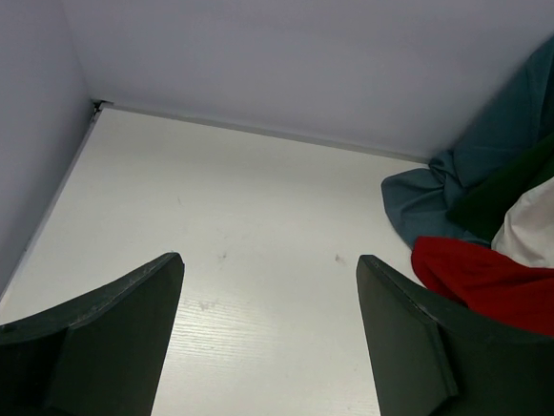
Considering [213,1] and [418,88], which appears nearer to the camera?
[213,1]

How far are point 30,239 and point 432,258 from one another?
26.03 inches

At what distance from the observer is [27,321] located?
83mm

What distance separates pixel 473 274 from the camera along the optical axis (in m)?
0.618

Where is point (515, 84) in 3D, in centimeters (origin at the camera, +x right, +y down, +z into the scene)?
(40.6, -21.0, 63.0)

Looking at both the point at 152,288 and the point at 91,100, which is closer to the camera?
the point at 152,288

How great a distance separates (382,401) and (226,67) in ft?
2.136

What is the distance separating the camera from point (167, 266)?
0.441ft

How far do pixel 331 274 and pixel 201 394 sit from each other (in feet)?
0.878

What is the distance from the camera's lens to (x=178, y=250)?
1.955ft

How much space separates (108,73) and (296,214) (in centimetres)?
43.8

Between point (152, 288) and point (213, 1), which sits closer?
point (152, 288)

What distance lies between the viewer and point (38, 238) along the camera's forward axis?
22.58 inches

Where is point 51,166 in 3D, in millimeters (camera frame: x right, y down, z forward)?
(-386, -71, 639)

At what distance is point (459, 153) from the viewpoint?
73.1 centimetres

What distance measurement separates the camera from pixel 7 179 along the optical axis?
52.9 centimetres

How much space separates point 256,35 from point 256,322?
0.459 metres

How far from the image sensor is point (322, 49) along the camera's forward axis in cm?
63.0

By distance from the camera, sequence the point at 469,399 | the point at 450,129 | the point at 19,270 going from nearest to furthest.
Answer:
the point at 469,399 → the point at 19,270 → the point at 450,129

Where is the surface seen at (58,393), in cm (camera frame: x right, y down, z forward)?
(-4.1, 3.5, 6.9)

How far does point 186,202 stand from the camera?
2.127ft

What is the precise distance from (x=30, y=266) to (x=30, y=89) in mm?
261

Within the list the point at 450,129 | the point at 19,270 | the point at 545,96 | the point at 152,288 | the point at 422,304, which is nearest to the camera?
the point at 422,304
